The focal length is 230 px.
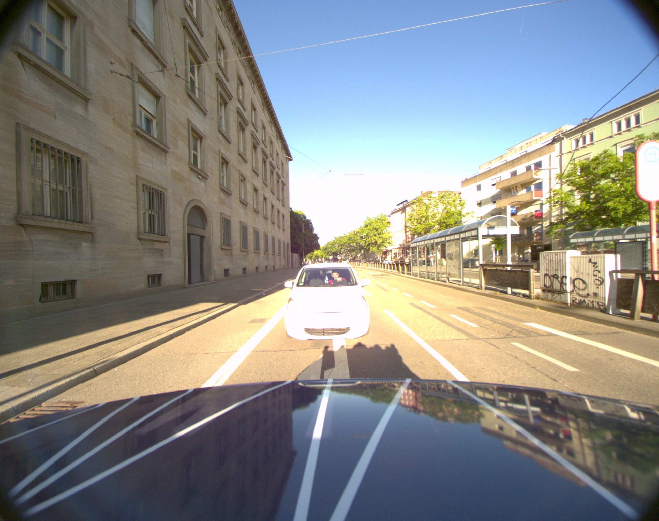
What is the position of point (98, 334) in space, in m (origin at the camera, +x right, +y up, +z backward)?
(-5.18, -1.59, -5.17)

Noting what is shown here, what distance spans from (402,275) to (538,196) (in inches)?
988

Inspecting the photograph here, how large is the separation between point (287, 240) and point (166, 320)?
1298 inches

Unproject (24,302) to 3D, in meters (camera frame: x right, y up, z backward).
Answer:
(-7.40, -0.96, -5.60)

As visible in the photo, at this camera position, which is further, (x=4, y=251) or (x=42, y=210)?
(x=42, y=210)

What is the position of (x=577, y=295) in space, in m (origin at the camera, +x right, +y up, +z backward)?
(6.19, -0.80, -5.80)

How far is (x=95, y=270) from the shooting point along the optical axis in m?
7.28

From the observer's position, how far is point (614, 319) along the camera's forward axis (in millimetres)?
5188

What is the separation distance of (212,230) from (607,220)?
1294 inches

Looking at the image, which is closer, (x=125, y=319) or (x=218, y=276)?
(x=125, y=319)

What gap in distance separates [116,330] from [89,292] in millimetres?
3025

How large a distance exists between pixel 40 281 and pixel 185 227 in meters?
6.31

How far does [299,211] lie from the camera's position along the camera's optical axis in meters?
61.8

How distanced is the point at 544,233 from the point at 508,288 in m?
31.2

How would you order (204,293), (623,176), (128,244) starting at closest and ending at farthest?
1. (128,244)
2. (204,293)
3. (623,176)

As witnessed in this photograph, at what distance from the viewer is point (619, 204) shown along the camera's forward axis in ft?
62.7

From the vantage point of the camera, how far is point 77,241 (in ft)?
22.3

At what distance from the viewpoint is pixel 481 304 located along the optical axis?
25.5ft

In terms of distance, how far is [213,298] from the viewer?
9.98 meters

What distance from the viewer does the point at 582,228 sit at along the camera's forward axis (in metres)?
24.5

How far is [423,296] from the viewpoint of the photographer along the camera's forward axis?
9.65 meters

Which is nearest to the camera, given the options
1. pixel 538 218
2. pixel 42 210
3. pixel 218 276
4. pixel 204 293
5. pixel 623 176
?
pixel 42 210

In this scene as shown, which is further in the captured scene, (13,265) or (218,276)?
(218,276)
